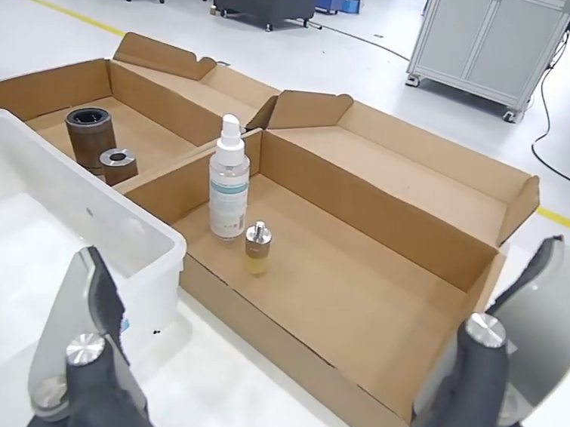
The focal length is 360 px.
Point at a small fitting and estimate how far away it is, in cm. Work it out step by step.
Position in the image: (256, 252)
Opposite edges: (257, 275), (259, 220)
Size in pixels = sqrt((259 - 257)^2 + (275 - 220)^2) = 55 px
Real size: about 5.8 cm
Depth = focal length * real size / size in pixels = 360 * 5.8 / 55 = 38.0 cm
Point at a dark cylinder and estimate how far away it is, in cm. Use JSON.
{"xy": [88, 136], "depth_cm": 42.4}
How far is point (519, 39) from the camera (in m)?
2.398
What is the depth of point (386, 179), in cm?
44.6
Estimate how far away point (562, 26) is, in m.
2.249
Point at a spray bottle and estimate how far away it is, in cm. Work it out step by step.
Position in the image: (228, 184)
Opposite edges: (209, 176), (249, 177)
Size in pixels = sqrt((249 - 209)^2 + (177 - 176)^2) = 40 px
Real size: about 3.9 cm
Depth = focal length * real size / size in pixels = 360 * 3.9 / 40 = 35.1 cm
